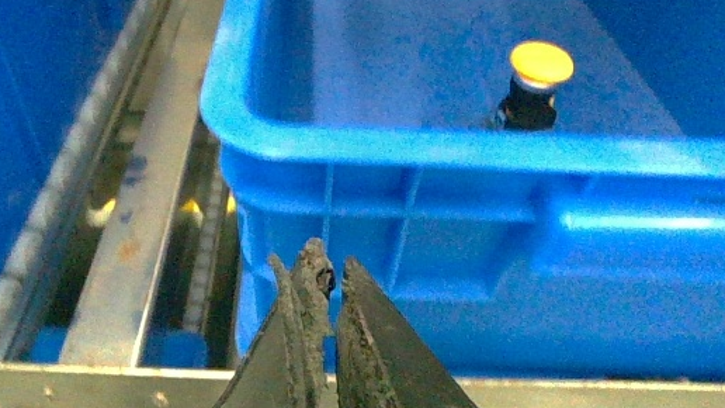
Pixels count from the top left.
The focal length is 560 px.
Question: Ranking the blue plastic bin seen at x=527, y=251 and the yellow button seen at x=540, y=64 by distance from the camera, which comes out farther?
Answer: the yellow button

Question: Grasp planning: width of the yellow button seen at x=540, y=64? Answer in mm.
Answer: 38 mm

